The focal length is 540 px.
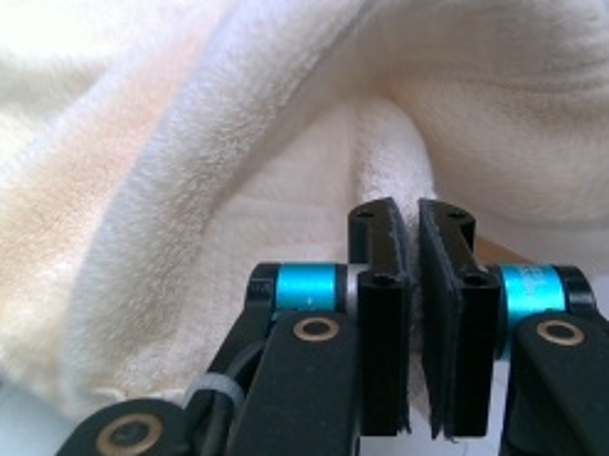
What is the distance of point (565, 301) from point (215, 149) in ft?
0.260

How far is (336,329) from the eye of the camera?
0.072m

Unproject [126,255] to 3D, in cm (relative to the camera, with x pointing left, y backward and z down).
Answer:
(3.7, -11.8, 0.6)

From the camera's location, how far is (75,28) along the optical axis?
281mm

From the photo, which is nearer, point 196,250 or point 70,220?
point 196,250

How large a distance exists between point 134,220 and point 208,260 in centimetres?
2.1

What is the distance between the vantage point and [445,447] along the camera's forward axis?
155 millimetres

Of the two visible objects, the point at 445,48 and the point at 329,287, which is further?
the point at 445,48

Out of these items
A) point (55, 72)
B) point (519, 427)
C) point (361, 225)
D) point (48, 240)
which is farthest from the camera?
point (55, 72)

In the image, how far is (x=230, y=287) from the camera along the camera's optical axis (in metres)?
0.131

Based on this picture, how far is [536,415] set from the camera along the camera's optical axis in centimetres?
6.5

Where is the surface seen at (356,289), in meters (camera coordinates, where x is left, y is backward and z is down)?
(-0.008, -0.083, 0.010)

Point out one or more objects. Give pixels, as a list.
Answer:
- towel (203, 82)

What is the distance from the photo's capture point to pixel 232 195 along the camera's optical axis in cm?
13.5

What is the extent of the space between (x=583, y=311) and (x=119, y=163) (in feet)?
0.508

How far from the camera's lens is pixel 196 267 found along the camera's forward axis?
0.130m

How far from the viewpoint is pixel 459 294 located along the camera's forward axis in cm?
7.7

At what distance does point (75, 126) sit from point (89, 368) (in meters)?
0.102
